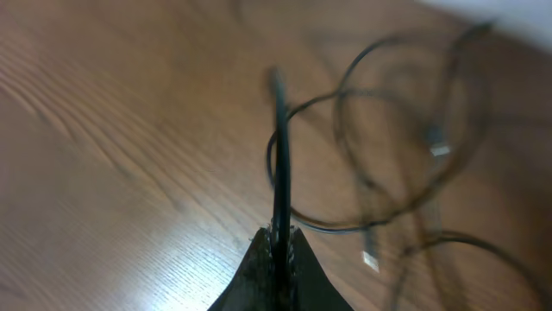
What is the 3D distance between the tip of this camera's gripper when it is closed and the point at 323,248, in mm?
216

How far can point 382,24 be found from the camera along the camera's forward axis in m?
0.318

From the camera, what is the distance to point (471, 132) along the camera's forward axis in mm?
290

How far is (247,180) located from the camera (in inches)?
12.38

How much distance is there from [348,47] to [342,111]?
0.076 metres

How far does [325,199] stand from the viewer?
30.1 cm

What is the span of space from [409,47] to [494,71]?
0.298ft

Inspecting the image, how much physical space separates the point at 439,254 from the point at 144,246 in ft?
1.043

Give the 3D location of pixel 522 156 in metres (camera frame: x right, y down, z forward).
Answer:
(0.253, 0.003, 0.281)

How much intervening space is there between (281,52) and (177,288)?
0.294 meters

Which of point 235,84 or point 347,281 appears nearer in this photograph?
point 347,281

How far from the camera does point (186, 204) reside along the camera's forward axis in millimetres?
320

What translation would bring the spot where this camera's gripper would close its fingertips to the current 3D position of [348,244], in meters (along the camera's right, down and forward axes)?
(0.078, 0.059, 0.197)

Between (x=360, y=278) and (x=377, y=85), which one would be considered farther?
(x=377, y=85)

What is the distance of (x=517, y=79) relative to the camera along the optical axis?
0.291 m

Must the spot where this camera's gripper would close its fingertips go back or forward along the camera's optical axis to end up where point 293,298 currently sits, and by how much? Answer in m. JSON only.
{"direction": "back", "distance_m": 0.038}

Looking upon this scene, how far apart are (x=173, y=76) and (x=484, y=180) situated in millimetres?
364

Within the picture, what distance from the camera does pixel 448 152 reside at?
0.954ft

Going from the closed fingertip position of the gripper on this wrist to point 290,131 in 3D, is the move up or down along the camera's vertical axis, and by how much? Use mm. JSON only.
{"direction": "up", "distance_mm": 60}

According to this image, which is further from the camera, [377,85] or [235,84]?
[235,84]

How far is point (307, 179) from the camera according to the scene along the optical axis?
0.306 m

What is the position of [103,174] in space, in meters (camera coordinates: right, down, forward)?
(-0.206, 0.024, 0.338)

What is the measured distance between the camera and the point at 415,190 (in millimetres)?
290

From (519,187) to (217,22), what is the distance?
0.379 m

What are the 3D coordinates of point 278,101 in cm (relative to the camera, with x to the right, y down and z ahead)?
(0.6, -6.0, 32.2)
